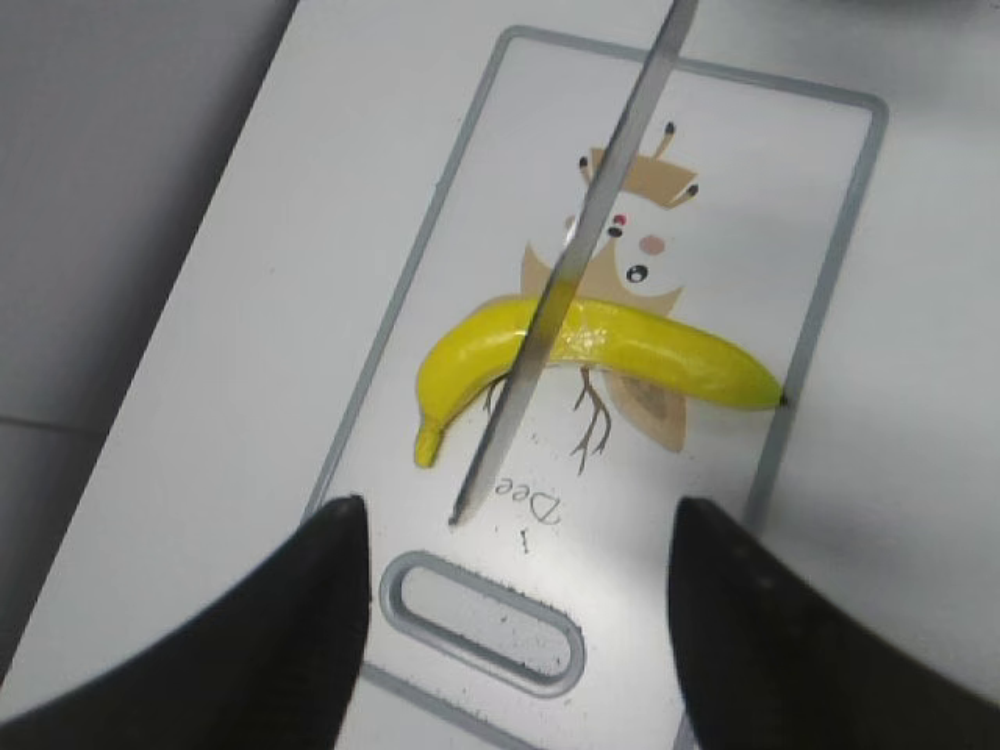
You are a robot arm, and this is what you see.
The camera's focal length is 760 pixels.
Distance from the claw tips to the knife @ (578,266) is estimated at 295 millimetres.
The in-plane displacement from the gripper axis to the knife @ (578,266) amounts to 35 millimetres to the right and 26 millimetres down.
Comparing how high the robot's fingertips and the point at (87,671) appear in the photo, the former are higher.
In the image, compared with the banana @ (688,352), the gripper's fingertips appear lower.
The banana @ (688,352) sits 250 millimetres from the gripper's fingertips.
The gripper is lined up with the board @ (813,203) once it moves 149 millimetres to the right and 8 millimetres up.
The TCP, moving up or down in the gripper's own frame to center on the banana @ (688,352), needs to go 51 millimetres down.
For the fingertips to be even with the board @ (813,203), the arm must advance 283 millimetres.
